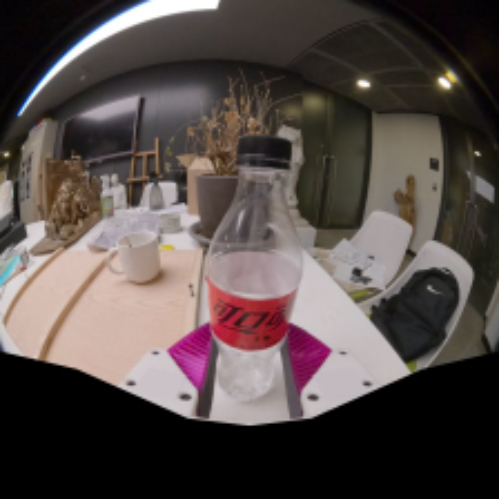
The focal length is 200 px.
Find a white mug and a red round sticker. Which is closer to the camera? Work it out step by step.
White mug: at (139, 252), depth ~ 32.1 cm
Red round sticker: at (239, 324), depth ~ 9.7 cm
Compare the depths: 9.7 < 32.1
Closer to the camera: red round sticker
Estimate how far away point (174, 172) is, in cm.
220.1
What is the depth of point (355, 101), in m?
2.491
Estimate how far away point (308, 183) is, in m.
3.044
